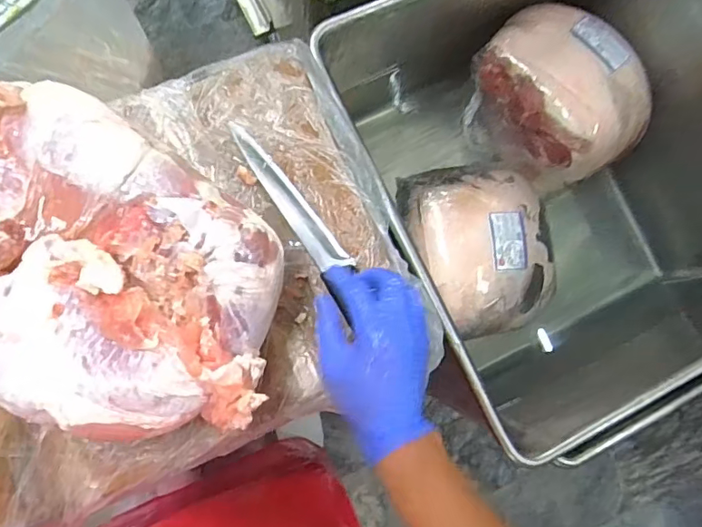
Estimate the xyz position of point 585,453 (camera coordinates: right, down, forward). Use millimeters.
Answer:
(338, 274, 758)

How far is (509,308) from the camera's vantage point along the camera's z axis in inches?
37.64

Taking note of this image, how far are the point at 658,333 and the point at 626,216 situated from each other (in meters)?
0.247

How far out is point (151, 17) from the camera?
4.468ft

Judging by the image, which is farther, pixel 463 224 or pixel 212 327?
pixel 463 224

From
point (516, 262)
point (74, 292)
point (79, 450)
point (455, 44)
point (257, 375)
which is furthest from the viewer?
point (455, 44)

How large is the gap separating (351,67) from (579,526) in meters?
1.237

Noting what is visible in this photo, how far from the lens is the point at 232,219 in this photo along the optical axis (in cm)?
44.2

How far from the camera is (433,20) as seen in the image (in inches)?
40.77

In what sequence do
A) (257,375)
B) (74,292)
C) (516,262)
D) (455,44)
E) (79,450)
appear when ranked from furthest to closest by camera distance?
(455,44), (516,262), (79,450), (257,375), (74,292)

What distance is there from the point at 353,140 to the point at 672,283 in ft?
2.778

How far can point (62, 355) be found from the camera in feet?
1.340

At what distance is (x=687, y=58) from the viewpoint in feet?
3.154

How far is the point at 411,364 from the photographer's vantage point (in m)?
0.441

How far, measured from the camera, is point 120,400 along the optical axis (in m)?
0.420

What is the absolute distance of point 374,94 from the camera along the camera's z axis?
1.097 metres

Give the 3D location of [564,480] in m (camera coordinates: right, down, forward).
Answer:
(0.540, 0.548, 1.326)

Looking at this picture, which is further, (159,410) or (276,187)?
(276,187)

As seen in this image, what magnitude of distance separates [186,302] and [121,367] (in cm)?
7.2

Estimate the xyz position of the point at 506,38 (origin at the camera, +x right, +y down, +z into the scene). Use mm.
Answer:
(261, -377, 889)

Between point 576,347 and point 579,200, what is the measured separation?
306 millimetres

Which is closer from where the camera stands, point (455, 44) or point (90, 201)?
point (90, 201)
